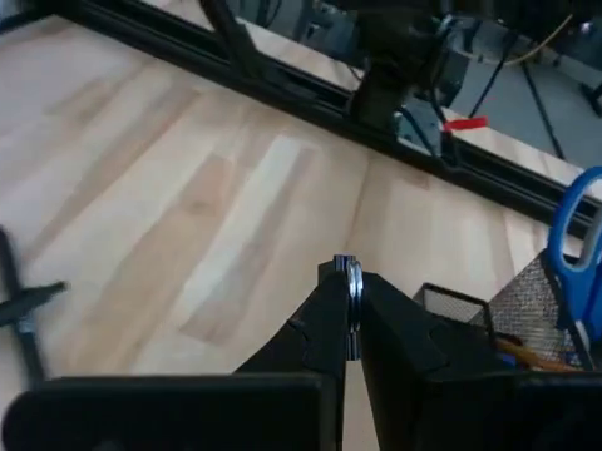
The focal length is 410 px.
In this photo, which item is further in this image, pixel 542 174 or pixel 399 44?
pixel 542 174

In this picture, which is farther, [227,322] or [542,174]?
[542,174]

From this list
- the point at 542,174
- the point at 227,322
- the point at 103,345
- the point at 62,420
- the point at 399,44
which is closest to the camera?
the point at 62,420

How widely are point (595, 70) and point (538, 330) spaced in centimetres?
458.7

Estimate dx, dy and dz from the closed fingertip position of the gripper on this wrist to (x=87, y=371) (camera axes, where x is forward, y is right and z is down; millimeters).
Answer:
(112, -129, 60)

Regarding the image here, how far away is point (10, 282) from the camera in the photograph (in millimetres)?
234

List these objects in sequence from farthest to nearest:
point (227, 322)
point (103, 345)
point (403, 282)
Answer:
point (403, 282), point (227, 322), point (103, 345)

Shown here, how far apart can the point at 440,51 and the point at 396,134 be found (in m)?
0.10

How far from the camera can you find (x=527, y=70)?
3667 millimetres

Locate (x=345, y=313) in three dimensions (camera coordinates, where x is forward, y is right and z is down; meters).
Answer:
(0.081, 0.009, 0.017)

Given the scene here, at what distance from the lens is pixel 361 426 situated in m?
0.24

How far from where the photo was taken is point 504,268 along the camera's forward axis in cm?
37.6

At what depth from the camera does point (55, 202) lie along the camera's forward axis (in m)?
0.29

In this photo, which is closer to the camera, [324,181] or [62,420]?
[62,420]

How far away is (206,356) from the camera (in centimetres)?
24.4

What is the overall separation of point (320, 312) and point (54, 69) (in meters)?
0.41

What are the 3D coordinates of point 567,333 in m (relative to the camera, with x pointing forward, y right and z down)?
(0.229, 0.156, 0.064)

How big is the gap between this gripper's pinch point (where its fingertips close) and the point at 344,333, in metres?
0.04

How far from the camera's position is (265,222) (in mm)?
331

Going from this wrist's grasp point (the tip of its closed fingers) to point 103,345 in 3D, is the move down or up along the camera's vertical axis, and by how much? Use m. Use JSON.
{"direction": "down", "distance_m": 0.049}

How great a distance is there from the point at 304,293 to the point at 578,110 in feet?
13.20

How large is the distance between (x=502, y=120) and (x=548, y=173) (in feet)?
8.19

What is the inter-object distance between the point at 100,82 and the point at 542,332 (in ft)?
1.37

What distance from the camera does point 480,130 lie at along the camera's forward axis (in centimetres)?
55.8

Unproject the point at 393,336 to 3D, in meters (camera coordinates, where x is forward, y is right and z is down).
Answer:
(0.073, 0.017, 0.020)

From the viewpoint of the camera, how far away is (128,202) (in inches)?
11.96

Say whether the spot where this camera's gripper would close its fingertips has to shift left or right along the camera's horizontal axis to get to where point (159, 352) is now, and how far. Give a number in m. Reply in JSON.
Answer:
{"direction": "left", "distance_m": 0.096}
